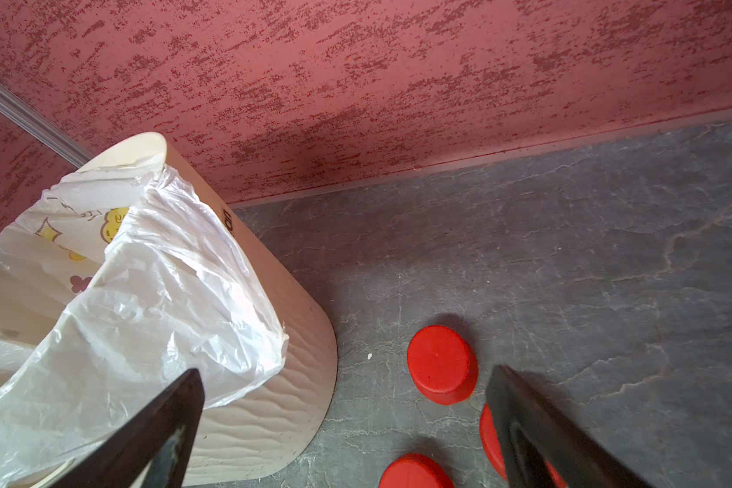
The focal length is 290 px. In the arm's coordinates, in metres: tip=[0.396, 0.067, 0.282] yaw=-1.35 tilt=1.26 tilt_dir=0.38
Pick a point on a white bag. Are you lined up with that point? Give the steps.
White bag: at (153, 294)
Going straight down, the gripper lands at: (474, 473)
Gap right in the image: about -0.109 m
Gap up in the image: about 0.052 m
Image right, in the arm's axes = (cos(yaw), sin(yaw)) = (cos(-1.35), sin(-1.35)) = (0.219, -0.976)
Image up, in the arm's axes = (-sin(yaw), cos(yaw)) = (0.976, 0.219)
Move = gap right * image right + gap up * image up = -0.109 * (0.219, -0.976) + 0.052 * (0.976, 0.219) = (0.027, 0.118) m
New position = tip + move = (0.396, 0.067) + (0.027, 0.118) = (0.423, 0.185) m
Length of the move = sqrt(0.027^2 + 0.118^2) = 0.121 m
Lined up (within 0.02 m)? 0.121 >= 0.02, so no
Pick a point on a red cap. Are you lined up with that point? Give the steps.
Red cap: at (442, 363)
Going straight down, the gripper lands at: (474, 473)
Gap right in the image: about -0.004 m
Gap up in the image: about 0.080 m
Image right, in the arm's axes = (cos(yaw), sin(yaw)) = (cos(-1.35), sin(-1.35)) = (0.219, -0.976)
Image up, in the arm's axes = (-sin(yaw), cos(yaw)) = (0.976, 0.219)
Move = gap right * image right + gap up * image up = -0.004 * (0.219, -0.976) + 0.080 * (0.976, 0.219) = (0.077, 0.021) m
New position = tip + move = (0.396, 0.067) + (0.077, 0.021) = (0.473, 0.088) m
Length of the move = sqrt(0.077^2 + 0.021^2) = 0.080 m
Lined up (within 0.02 m)? 0.080 >= 0.02, so no
